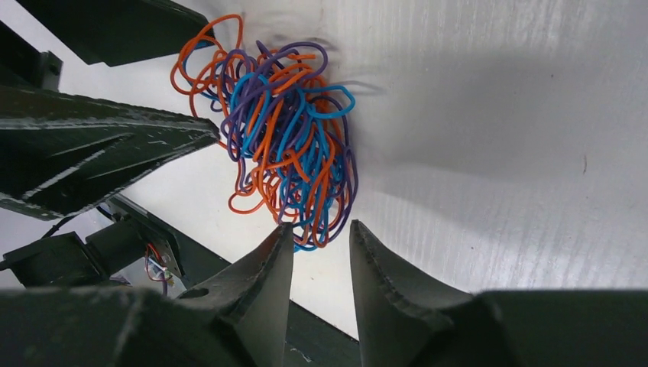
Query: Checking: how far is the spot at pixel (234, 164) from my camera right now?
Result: 24.6 cm.
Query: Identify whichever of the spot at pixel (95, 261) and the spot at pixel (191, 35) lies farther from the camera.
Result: The spot at pixel (95, 261).
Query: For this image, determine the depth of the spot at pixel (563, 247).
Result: 12.4 cm.
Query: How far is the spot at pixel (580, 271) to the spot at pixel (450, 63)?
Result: 9.4 cm.
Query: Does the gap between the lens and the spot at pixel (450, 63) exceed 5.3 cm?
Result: Yes.
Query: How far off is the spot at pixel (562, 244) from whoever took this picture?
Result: 12.4 cm.
